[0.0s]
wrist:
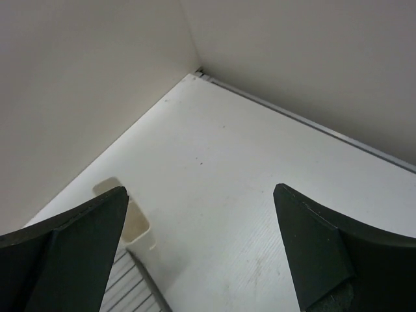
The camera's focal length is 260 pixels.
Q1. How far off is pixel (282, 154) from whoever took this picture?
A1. The depth is 50.5 cm.

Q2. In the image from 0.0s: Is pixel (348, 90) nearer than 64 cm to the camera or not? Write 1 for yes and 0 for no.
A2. 1

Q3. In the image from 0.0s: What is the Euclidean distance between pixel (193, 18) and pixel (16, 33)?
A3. About 39.1 cm, straight-line.

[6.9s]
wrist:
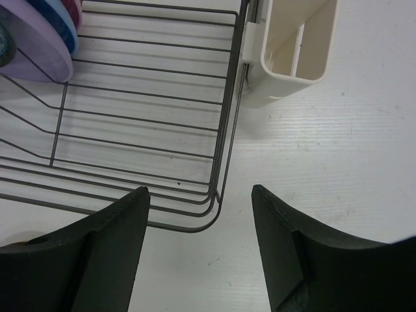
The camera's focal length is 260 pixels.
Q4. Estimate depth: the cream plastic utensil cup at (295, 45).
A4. Maybe 19.8 cm.

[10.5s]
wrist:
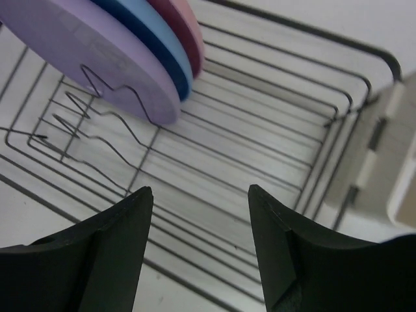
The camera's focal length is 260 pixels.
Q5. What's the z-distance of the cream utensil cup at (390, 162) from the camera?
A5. That's 17.4 cm.

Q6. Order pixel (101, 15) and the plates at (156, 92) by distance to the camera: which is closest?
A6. The closer one is pixel (101, 15).

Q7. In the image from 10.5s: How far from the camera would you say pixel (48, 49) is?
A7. That's 26.2 cm.

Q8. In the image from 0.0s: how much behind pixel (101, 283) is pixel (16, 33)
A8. About 29.6 cm.

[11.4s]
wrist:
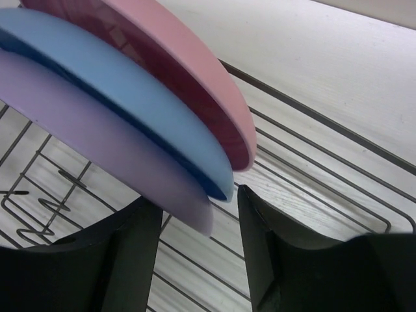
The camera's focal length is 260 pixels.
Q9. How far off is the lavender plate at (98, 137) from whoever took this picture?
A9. The camera is 9.9 cm from the lavender plate at (98, 137).

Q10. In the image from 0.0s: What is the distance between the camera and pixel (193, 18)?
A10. Pixel (193, 18) sits about 64.6 cm away.

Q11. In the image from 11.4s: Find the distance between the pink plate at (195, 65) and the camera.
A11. 12.1 cm or so.

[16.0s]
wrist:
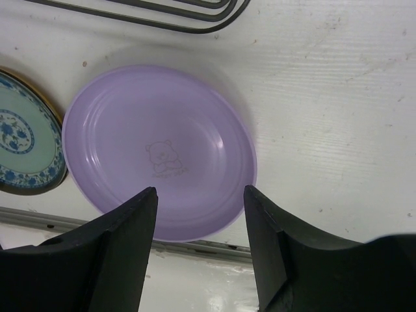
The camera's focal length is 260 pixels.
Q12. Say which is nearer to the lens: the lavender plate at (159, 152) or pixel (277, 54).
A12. That would be pixel (277, 54).

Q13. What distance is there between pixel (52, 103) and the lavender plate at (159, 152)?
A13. Straight line: 12.3 cm.

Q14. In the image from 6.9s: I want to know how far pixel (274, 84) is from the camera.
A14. It's 17.0 cm away.

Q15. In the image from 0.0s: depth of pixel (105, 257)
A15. It's roughly 11.8 cm from the lens.

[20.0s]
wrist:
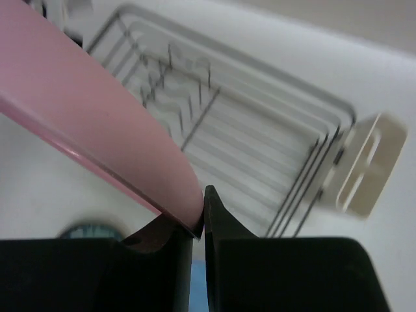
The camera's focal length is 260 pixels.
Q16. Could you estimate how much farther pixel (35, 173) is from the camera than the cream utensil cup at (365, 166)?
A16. 19.2 cm behind.

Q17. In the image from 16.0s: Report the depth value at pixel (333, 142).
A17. Around 24.0 cm.

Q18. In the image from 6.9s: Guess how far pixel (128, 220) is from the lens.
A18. Close to 11.1 cm.

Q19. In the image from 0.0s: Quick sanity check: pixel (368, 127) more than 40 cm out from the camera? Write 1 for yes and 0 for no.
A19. 1

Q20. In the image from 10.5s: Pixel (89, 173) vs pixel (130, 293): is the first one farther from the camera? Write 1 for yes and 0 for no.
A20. 1

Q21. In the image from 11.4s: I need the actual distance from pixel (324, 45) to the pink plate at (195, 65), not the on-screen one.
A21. Somewhere around 25.4 cm.

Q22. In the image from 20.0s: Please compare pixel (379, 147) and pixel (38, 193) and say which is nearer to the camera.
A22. Pixel (379, 147) is closer.

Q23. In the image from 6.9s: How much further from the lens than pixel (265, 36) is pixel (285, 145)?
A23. About 13.7 cm further away.

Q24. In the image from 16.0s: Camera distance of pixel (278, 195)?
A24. Depth: 27.9 cm.

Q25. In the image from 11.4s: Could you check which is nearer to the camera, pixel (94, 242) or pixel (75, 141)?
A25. Pixel (94, 242) is closer.

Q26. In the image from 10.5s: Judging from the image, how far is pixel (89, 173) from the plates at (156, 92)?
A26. Around 19.0 cm.

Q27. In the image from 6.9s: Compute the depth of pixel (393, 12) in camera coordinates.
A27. It's 28.6 cm away.

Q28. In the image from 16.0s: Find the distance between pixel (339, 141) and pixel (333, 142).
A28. Just about 0.6 cm.

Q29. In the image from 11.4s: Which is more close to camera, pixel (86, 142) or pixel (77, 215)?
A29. Going with pixel (86, 142).

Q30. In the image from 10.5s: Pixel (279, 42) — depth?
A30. Around 34.4 cm.

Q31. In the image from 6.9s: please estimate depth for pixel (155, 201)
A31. Approximately 30.8 cm.

